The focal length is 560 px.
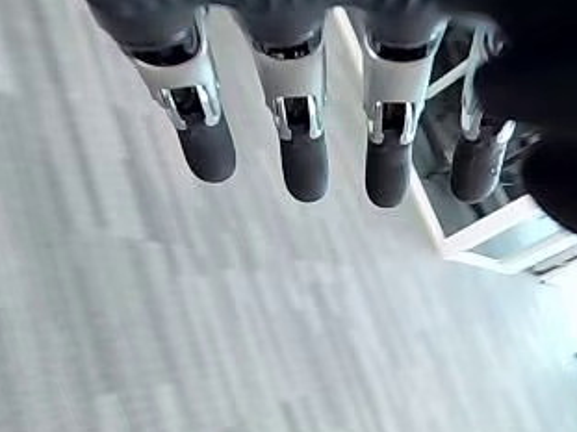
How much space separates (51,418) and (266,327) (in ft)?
1.809

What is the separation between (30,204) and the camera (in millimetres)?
969

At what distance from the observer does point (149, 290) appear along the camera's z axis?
106.3cm

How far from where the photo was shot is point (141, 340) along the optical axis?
0.982 m

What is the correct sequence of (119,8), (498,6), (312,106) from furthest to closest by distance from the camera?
(312,106) → (119,8) → (498,6)

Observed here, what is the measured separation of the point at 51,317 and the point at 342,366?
76.9 centimetres

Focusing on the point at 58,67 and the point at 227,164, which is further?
the point at 58,67

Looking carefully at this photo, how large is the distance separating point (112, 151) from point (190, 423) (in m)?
0.555

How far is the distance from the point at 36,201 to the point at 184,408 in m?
0.414

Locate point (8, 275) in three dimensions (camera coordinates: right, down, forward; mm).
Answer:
(-396, 90, 871)

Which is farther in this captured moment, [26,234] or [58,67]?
[58,67]

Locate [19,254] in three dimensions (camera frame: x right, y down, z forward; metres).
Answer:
(-0.392, 0.063, 0.903)

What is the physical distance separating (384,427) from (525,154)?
1.512 m

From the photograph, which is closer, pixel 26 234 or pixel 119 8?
pixel 119 8

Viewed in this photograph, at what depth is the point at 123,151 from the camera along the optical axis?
121.6cm

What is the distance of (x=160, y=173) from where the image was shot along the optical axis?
1273 mm

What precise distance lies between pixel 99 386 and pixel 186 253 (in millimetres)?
381

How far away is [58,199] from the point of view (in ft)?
3.342

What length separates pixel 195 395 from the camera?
1007 mm

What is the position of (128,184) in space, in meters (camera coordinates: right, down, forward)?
(-0.305, -0.056, 1.178)

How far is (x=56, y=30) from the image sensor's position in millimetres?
1259

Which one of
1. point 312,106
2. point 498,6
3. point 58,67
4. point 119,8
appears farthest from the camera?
point 58,67

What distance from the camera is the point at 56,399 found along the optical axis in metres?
0.816
